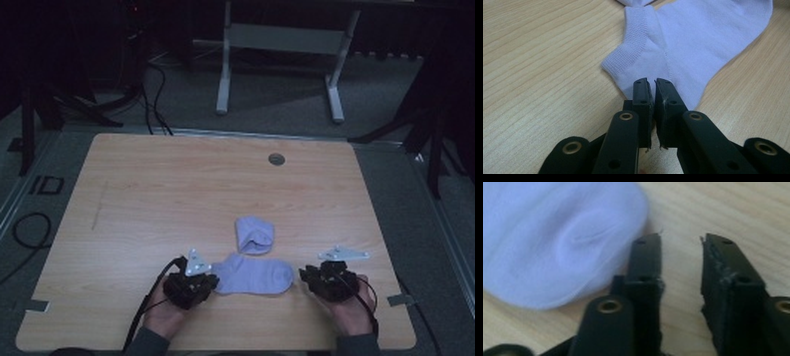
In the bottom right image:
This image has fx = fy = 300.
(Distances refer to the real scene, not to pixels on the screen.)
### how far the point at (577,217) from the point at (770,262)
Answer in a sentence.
The segment joining the point at (577,217) and the point at (770,262) has a length of 9.2 cm.

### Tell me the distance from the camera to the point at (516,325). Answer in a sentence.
Along the camera's viewing axis, the point at (516,325) is 14.0 cm out.

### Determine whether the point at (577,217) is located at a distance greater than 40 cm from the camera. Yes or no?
No.

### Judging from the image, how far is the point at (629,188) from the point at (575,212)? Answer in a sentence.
Measured in 3D, the distance from the point at (629,188) to the point at (575,212) is 2.9 cm.

